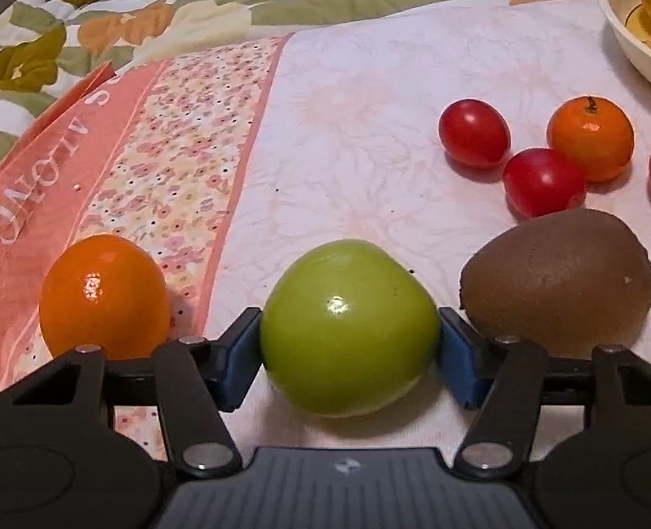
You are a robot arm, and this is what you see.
the spot at (219, 301) camera range:
8.0 inches.
the spot at (194, 16) vs the spot at (528, 106) nearer camera:
The spot at (528, 106).
depth of the spot at (485, 119):
7.4 inches.
